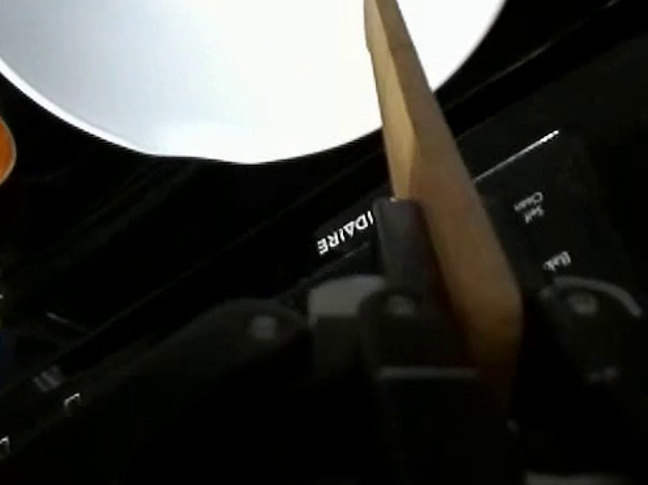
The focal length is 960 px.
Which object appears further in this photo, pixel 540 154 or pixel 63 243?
pixel 63 243

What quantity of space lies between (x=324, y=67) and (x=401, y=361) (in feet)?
1.424

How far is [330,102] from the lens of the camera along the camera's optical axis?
0.522m

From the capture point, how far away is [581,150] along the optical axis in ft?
1.446

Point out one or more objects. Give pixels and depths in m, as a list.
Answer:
- bowl (229, 38): 0.551 m

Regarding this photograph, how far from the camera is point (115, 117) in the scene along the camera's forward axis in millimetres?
502

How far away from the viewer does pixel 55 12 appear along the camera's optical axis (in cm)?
48.7

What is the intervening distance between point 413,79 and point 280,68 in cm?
35.8

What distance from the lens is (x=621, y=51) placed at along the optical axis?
449 mm

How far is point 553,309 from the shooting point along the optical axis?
0.428 feet

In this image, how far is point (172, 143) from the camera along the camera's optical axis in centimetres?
51.1

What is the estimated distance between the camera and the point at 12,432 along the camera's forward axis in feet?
2.065

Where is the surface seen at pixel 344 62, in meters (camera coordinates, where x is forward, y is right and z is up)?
(0.529, 0.011, 0.101)

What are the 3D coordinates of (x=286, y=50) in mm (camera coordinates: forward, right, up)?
(544, -22, 111)

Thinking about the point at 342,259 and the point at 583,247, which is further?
the point at 342,259

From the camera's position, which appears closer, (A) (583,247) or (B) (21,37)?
(A) (583,247)

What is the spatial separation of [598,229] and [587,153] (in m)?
0.038

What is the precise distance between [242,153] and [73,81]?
97 mm
